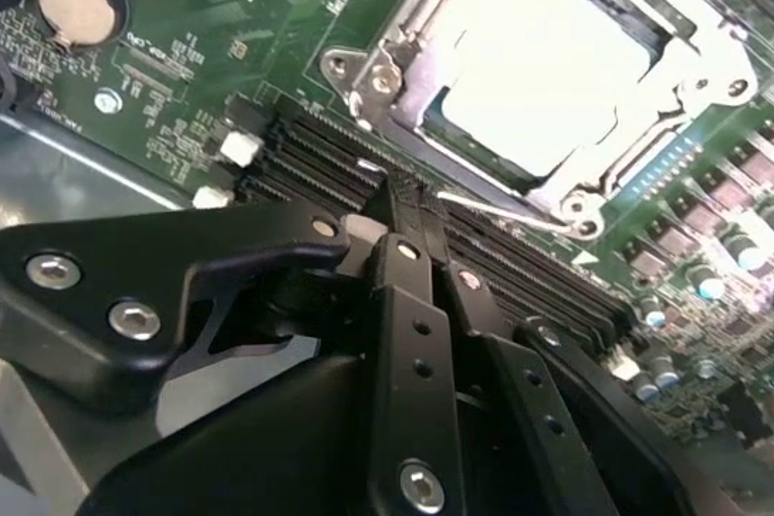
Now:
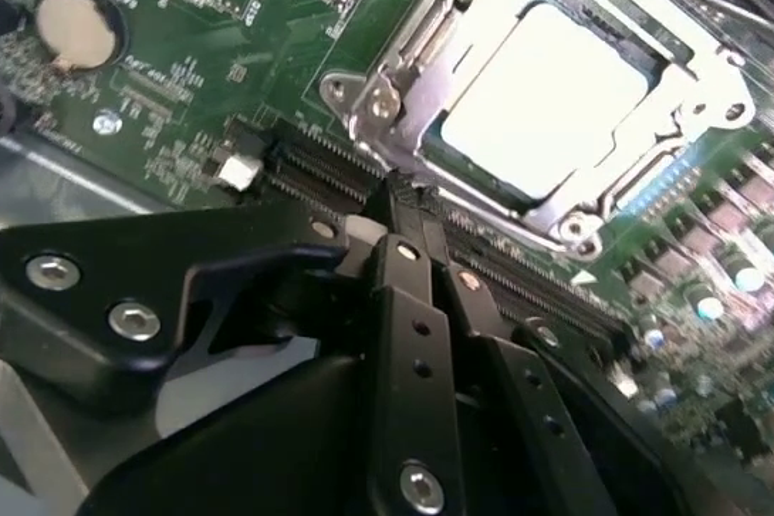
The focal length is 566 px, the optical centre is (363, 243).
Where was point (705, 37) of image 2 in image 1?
[707, 11]
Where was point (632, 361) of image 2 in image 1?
[634, 342]
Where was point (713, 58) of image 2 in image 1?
[716, 33]
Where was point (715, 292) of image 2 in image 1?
[717, 272]
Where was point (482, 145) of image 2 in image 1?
[483, 121]
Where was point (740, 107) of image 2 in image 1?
[743, 83]
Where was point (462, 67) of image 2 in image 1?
[463, 42]
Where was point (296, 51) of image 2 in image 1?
[296, 27]
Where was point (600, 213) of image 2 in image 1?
[601, 192]
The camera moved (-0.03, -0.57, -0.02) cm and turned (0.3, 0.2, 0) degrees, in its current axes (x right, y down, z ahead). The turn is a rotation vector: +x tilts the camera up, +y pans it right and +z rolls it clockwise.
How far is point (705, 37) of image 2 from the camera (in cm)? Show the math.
In image 1: (707, 11)
Lens distortion: small
Without the rotation = (707, 11) rotated by (-0.3, -0.2, 0) degrees = (704, 15)
Parallax in y = 15 - 37 = -22 px
Pixels from centre = 15 - 243 = -228 px
Depth = (focal length · move down - pixels from centre · move ahead) / parallax = (566 · (-0.57) - (-228) · (-0.02)) / (-22) = (-322.62 - 4.56) / (-22) = -327.18 / (-22) = 14.9 cm
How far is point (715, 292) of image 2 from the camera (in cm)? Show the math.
In image 1: (717, 272)
Lens distortion: small
Without the rotation = (717, 272) rotated by (-0.3, -0.2, 0) degrees = (714, 275)
Parallax in y = 275 - 292 = -17 px
Pixels from centre = 275 - 243 = 32 px
Depth = (focal length · move down - pixels from centre · move ahead) / parallax = (566 · (-0.57) - 32 · (-0.02)) / (-17) = (-322.62 - (-0.64)) / (-17) = -321.98 / (-17) = 18.9 cm
